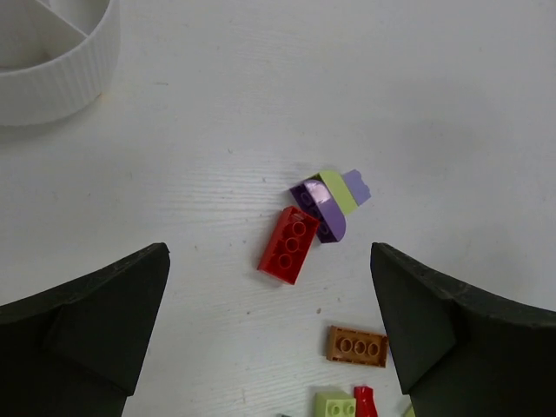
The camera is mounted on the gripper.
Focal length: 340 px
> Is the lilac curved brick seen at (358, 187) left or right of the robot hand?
right
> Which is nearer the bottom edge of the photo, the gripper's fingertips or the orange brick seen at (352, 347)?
the orange brick seen at (352, 347)
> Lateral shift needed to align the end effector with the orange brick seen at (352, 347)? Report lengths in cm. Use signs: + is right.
7.5
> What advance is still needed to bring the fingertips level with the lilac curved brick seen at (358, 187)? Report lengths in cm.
14.3
